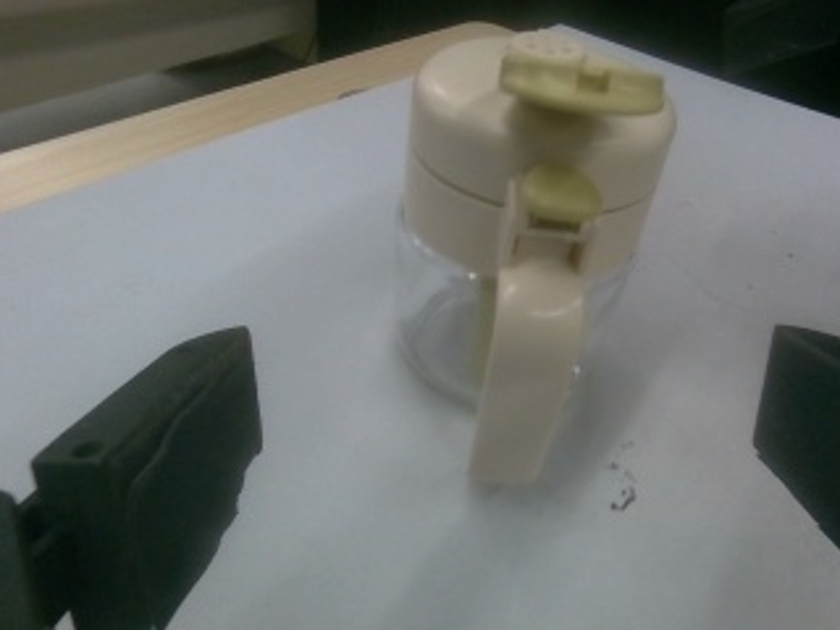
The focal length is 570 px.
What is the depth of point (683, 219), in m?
0.335
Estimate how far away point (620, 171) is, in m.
0.150
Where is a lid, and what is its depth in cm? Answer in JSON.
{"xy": [494, 129], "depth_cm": 14.4}
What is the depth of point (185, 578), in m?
0.069
